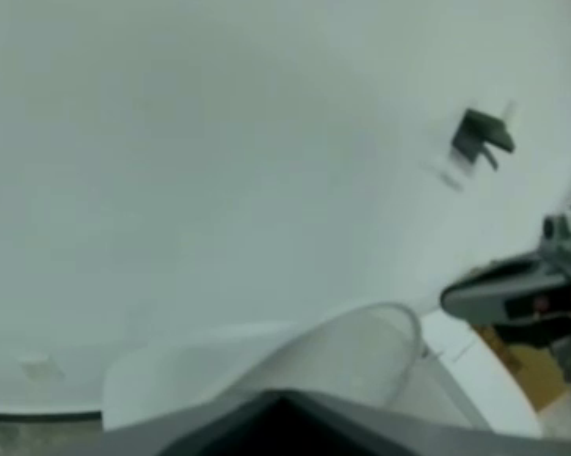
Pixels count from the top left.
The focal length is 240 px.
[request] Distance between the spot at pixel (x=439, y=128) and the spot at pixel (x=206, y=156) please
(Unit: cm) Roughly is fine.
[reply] 49 cm
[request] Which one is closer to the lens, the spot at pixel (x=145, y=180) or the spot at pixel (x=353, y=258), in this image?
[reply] the spot at pixel (x=145, y=180)
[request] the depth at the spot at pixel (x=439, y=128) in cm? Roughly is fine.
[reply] 47 cm
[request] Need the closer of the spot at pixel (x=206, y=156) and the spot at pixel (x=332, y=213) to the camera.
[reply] the spot at pixel (x=206, y=156)
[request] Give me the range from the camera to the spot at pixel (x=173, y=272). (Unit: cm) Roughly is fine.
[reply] 39 cm
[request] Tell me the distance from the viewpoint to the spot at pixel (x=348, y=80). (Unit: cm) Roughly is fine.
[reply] 35 cm
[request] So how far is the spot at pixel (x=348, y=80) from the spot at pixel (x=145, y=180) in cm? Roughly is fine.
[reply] 33 cm
